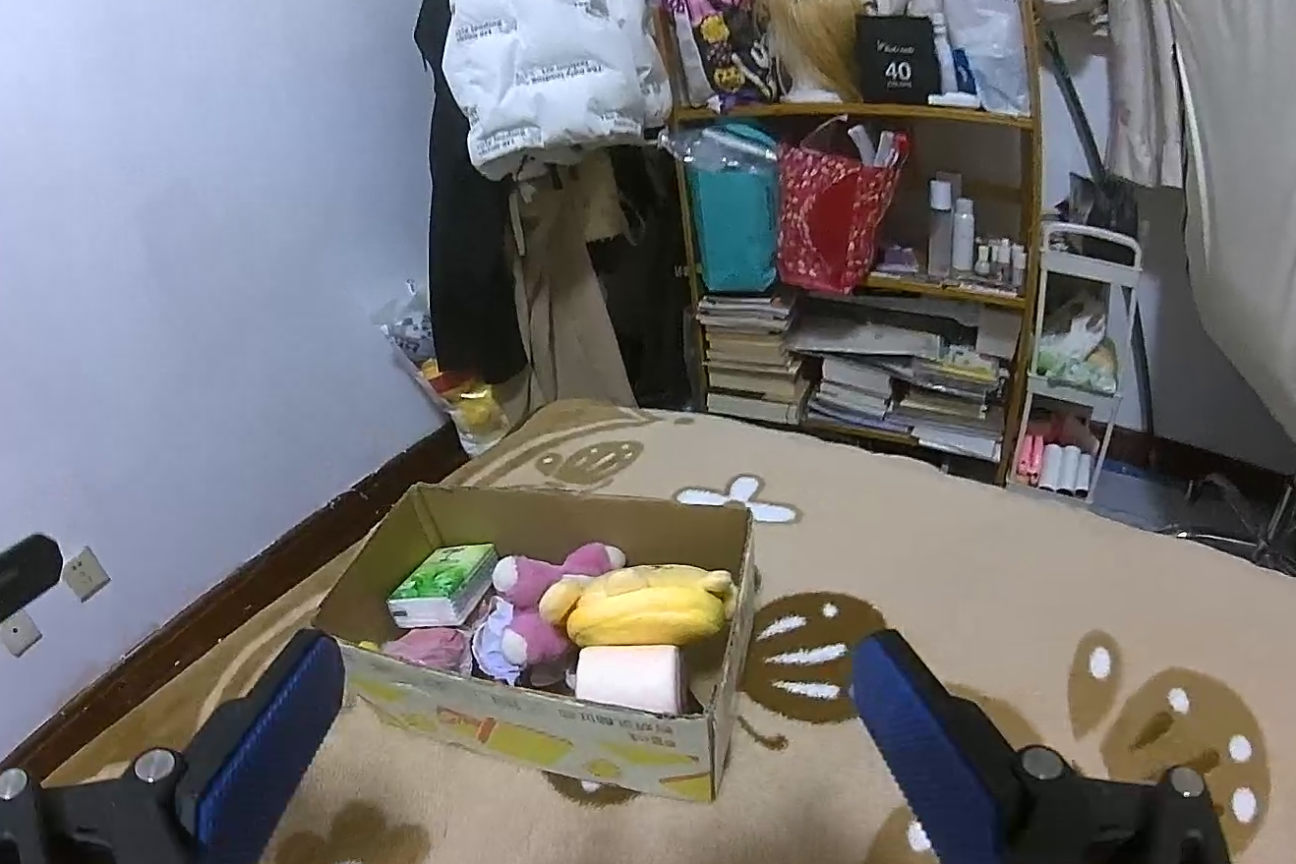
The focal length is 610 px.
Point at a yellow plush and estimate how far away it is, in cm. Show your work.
Position in the image: (640, 604)
Edge pixels: (636, 566), (637, 644)
Apparent span = √((637 - 636)² + (644 - 566)²) = 78 px
Real span ≈ 4.0 cm
Depth = focal length · real span / apparent span = 610 · 4.0 / 78 = 31.3 cm
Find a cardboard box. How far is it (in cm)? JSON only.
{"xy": [569, 736], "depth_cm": 29.4}
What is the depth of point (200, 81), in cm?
82.0
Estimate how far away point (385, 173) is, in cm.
120.6
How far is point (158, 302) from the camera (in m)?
0.903
